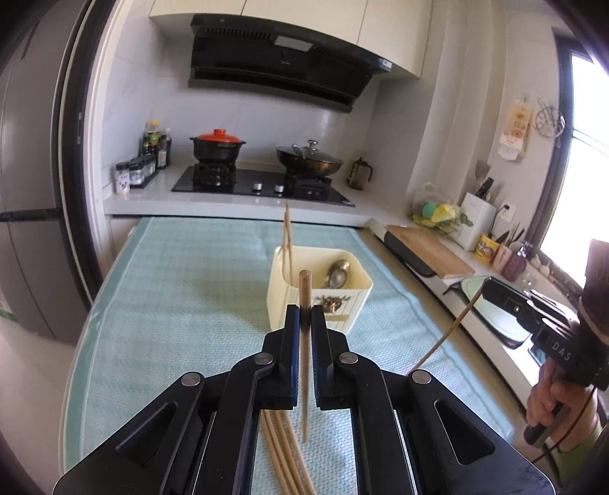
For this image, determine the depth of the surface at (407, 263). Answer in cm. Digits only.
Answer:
72.2
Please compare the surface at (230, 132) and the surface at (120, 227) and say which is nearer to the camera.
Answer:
surface at (120, 227)
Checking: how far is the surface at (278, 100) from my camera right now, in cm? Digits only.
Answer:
107.7
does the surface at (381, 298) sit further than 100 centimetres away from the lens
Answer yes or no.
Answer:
No
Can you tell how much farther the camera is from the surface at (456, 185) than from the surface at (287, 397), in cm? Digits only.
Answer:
85.5
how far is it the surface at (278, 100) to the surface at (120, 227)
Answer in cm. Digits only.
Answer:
99.3
